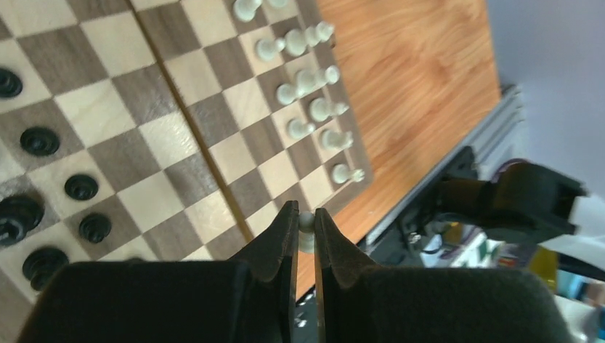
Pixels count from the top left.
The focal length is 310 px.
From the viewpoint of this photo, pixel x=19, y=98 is 16.2 cm away.
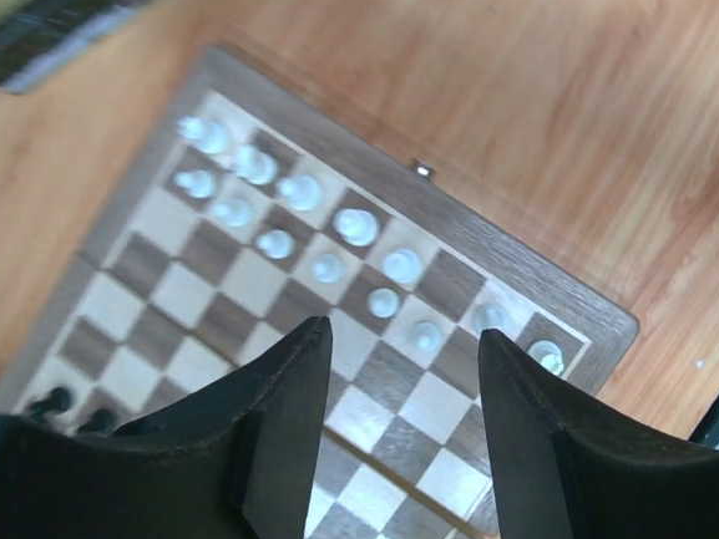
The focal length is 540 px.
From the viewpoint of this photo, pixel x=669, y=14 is 28.5 cm away.
